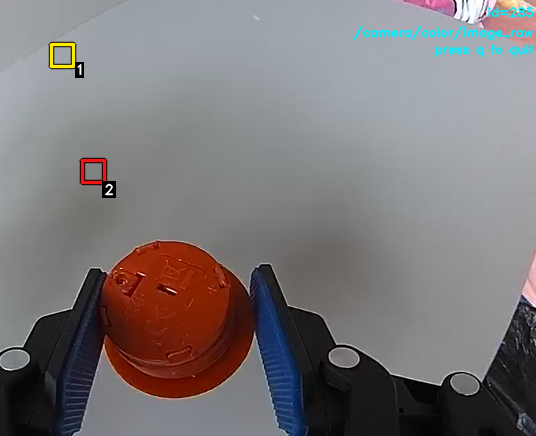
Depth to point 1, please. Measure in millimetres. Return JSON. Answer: {"result_mm": 373}
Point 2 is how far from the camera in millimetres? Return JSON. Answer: {"result_mm": 263}
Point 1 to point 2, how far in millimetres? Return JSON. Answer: {"result_mm": 199}
